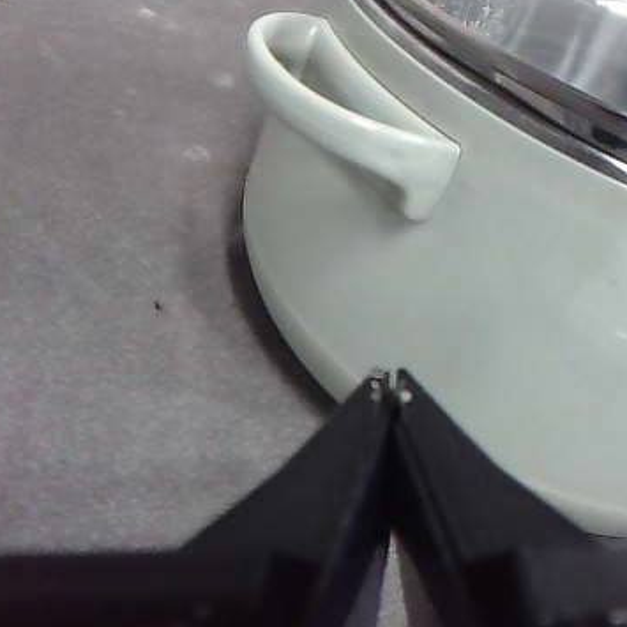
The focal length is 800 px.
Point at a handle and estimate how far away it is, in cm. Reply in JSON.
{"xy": [401, 149], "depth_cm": 19.5}
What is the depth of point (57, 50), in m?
0.419
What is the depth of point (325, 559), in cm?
7.8
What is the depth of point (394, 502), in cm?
11.4
